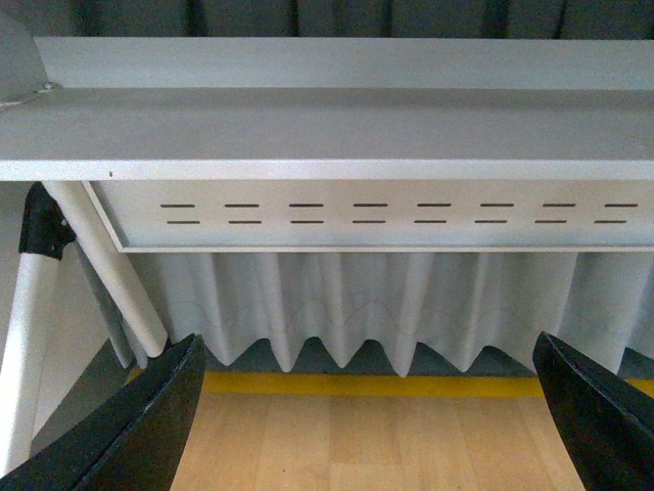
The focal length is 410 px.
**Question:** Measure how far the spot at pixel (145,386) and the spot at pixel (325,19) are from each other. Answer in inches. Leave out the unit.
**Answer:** 22.1

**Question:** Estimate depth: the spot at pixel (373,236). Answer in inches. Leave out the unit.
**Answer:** 23.9

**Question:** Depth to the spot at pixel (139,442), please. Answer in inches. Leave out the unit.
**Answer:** 2.8

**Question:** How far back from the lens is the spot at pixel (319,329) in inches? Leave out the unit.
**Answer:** 29.4

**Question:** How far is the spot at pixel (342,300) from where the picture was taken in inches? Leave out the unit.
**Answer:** 27.3

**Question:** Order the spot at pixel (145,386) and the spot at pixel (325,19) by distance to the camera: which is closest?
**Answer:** spot at pixel (145,386)

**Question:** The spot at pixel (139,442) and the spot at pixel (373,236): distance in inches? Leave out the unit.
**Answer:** 21.6

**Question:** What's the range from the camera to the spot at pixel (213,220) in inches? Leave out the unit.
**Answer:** 22.5

